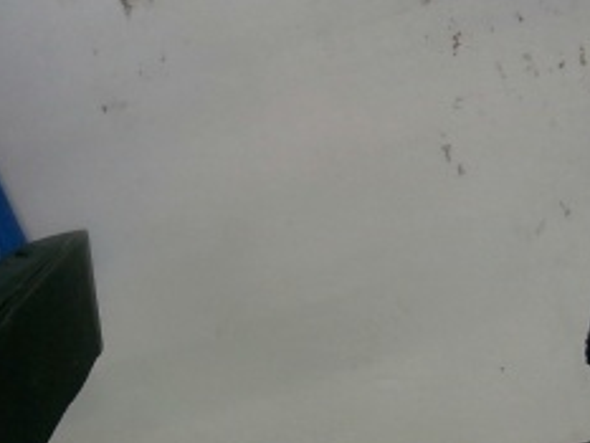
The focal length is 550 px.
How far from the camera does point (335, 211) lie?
240 millimetres

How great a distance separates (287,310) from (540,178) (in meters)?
0.13

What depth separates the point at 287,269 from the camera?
24.6 centimetres

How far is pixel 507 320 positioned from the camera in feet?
0.84

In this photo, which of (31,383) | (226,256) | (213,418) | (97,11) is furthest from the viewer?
(213,418)

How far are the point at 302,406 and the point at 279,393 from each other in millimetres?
13

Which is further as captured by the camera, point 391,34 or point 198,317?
point 198,317

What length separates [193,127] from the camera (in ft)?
0.75

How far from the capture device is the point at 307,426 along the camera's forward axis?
0.27m

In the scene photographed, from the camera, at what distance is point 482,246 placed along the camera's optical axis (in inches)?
9.72

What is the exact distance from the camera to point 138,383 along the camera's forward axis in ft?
0.85

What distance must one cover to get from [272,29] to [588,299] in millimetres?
187

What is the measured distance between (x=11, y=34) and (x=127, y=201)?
81mm

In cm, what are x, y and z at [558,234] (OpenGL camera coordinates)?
(11.8, -0.6, -24.7)

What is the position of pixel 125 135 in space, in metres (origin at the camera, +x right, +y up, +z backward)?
(-0.071, 0.036, -0.229)

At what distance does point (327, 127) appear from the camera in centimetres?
23.1

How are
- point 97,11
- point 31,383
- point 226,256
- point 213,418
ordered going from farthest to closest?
point 213,418 > point 226,256 > point 97,11 > point 31,383

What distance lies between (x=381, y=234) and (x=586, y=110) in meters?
0.10

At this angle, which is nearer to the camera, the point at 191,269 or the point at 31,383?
the point at 31,383

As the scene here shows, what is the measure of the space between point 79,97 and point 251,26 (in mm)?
77

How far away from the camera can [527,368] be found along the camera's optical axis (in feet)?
0.86

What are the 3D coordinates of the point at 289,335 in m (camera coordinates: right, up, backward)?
(-0.002, -0.053, -0.254)

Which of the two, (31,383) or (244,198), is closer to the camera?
(31,383)
